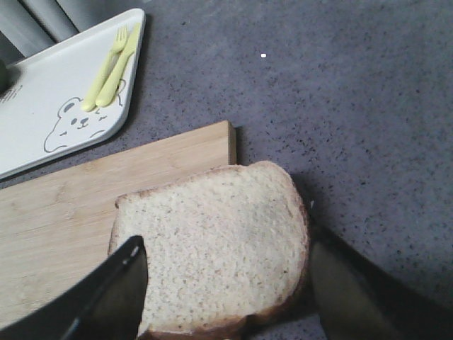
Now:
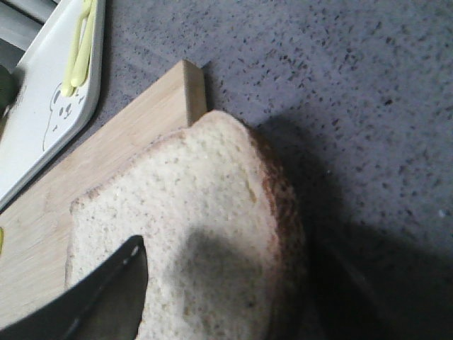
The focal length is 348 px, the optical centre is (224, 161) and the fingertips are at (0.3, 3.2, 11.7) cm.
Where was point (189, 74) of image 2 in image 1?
[230, 130]
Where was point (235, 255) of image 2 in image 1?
[276, 244]
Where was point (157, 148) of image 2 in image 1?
[216, 173]
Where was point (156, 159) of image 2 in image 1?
[213, 180]
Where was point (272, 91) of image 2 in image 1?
[289, 158]
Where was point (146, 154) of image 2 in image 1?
[205, 175]
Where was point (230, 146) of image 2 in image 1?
[276, 183]
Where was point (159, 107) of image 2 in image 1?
[202, 146]
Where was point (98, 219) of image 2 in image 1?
[151, 212]
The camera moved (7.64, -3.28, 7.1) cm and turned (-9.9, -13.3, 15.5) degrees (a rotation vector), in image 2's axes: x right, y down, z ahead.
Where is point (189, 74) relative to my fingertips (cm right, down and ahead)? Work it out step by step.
In image 1: (230, 130)
Lens distortion: small
Without the rotation = (230, 130) rotated by (9.9, 13.3, -15.5) degrees = (296, 55)
Shift in x = 296 − 189 = 107 px
Pixels from centre = 296 − 224 = 72 px
Depth = (focal length × move right − pixels from centre × move ahead) ÷ shift = (348 × 7.64 − 72 × 7.1) ÷ 107 = (2658.72 − 511.2) ÷ 107 = 2147.52 ÷ 107 = 20.1 cm
Right of the camera = (x − centre x) × depth ÷ focal length = (189 − 224) × 20.1 ÷ 348 = -2.0 cm
Down from the camera = (y − centre y) × depth ÷ focal length = (74 − 161) × 20.1 ÷ 348 = -5.0 cm
From the fingertips = (right, down, depth) − fingertips = (-2.0, -5.0, 20.1) − (0.3, 3.2, 11.7) = (-2.3, -8.2, 8.4) cm
Between the fingers? no
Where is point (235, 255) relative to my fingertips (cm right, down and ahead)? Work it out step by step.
In image 1: (276, 244)
Lens distortion: small
Without the rotation = (276, 244) rotated by (9.9, 13.3, -15.5) degrees = (374, 158)
Shift in x = 374 − 235 = 139 px
Pixels from centre = 374 − 224 = 150 px
Depth = (focal length × move right − pixels from centre × move ahead) ÷ shift = (348 × 7.64 − 150 × 7.1) ÷ 139 = (2658.72 − 1065) ÷ 139 = 1593.72 ÷ 139 = 11.5 cm
Right of the camera = (x − centre x) × depth ÷ focal length = (235 − 224) × 11.5 ÷ 348 = 0.4 cm
Down from the camera = (y − centre y) × depth ÷ focal length = (255 − 161) × 11.5 ÷ 348 = 3.1 cm
From the fingertips = (right, down, depth) − fingertips = (0.4, 3.1, 11.5) − (0.3, 3.2, 11.7) = (0.1, -0.1, -0.2) cm
Between the fingers? yes
